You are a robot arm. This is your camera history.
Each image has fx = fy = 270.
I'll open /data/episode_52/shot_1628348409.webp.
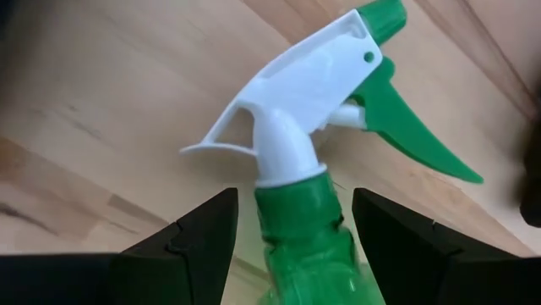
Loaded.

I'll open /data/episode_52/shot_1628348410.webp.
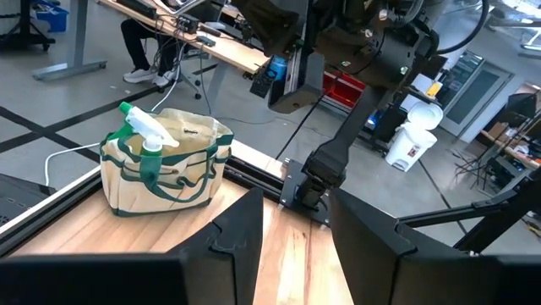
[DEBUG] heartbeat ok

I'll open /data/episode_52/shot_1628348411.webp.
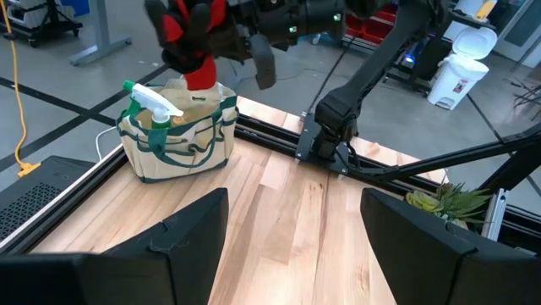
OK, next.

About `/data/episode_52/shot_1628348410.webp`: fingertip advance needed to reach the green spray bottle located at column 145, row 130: 11.0 in
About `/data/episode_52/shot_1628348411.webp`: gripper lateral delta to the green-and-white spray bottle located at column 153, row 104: left 7.7 in
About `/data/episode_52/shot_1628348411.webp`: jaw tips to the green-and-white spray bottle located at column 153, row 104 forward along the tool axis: 12.8 in
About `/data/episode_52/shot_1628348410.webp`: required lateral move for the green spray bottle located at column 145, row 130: left
